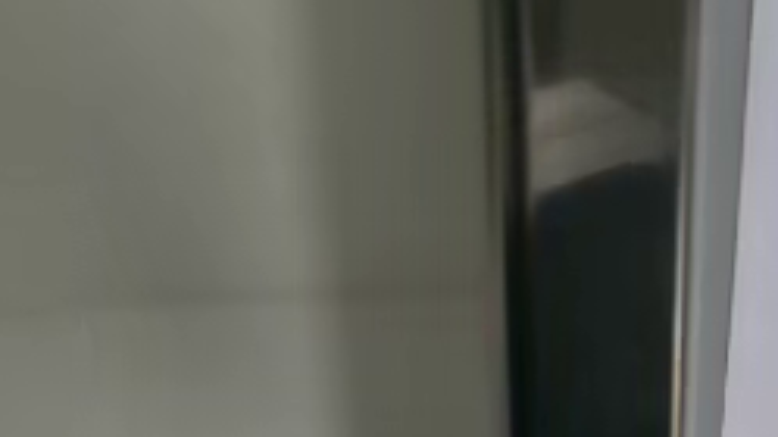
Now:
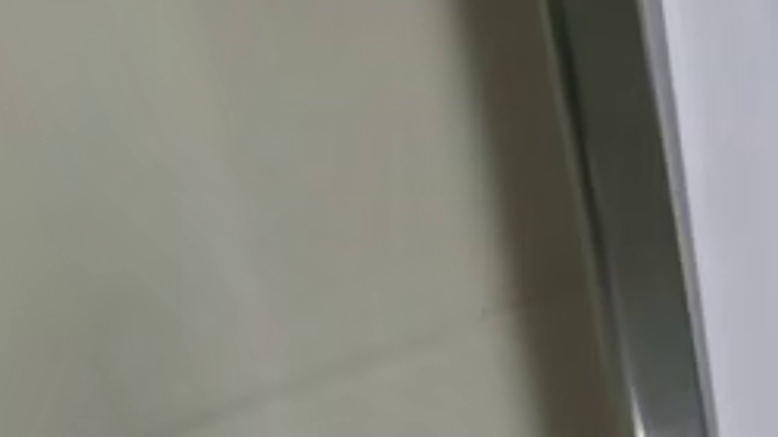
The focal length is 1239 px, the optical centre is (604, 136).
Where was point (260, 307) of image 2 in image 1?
out of view
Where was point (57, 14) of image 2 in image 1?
out of view
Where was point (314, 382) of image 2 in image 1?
out of view
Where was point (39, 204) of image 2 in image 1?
out of view
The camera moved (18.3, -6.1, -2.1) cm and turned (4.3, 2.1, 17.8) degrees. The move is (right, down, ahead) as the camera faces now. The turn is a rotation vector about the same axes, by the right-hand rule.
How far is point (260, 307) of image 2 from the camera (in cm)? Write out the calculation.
In image 1: out of view, so can't triangulate
Depth by eye: about 16.6 cm
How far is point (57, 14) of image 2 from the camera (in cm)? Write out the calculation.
In image 1: out of view, so can't triangulate
Depth by eye: about 14.8 cm
